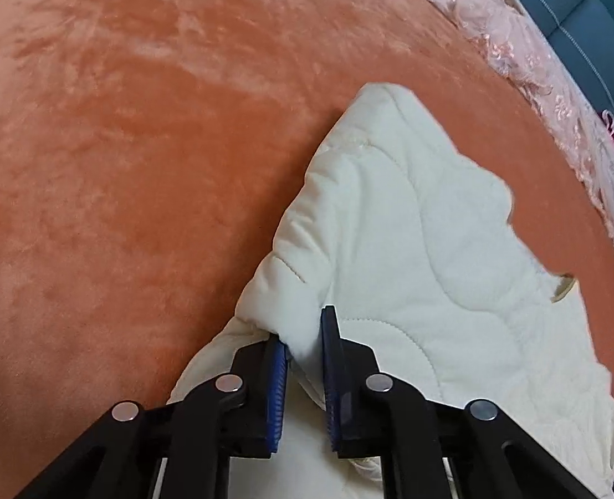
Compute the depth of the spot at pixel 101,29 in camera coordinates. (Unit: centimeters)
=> 17.1 centimeters.
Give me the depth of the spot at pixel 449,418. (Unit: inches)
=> 2.8 inches.
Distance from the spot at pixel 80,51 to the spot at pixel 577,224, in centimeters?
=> 92.4 centimeters.
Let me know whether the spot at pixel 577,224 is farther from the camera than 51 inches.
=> No.
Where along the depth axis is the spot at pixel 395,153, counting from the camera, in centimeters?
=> 20.8 centimeters.
